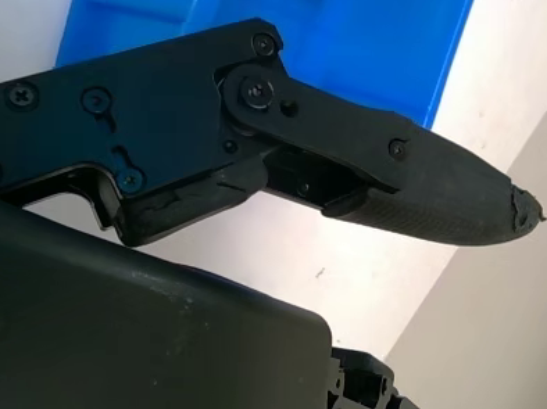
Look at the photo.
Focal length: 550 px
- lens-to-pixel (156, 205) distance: 3.2 inches
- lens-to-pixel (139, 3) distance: 6.8 inches
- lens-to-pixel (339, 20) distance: 11.6 inches
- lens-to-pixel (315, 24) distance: 11.6 inches
